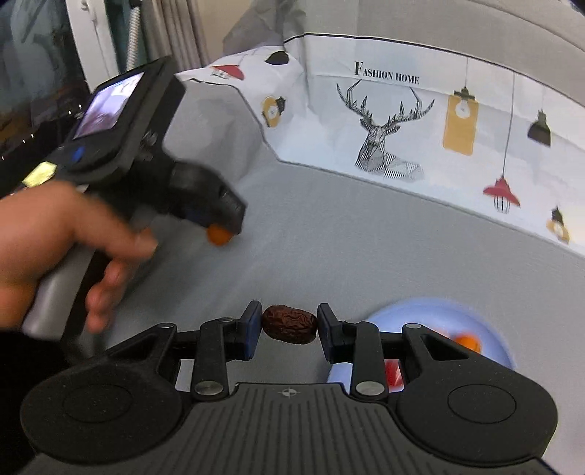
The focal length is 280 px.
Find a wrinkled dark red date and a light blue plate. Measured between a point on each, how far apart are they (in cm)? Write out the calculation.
Wrinkled dark red date: at (285, 323), depth ≈ 13.4 cm
Light blue plate: at (441, 315), depth ≈ 25.2 cm
Offset in the image plane ≈ 16.7 cm
Depth offset = 25.2 − 13.4 = 11.8 cm
Distance = √(offset in the image plane² + depth offset²) = √(16.7² + 11.8²) = 20.4 cm
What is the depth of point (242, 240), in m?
0.38
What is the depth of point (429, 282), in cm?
30.2
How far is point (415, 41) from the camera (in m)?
0.37
